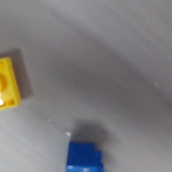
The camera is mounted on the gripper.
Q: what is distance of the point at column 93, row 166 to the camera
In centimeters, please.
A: 11.1
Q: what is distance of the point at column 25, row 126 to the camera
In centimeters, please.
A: 13.8
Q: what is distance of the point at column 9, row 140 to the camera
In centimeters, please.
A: 14.0
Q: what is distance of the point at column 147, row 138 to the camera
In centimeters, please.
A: 14.1
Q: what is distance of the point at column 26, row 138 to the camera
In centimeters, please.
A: 14.0
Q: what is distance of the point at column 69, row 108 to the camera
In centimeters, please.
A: 13.6
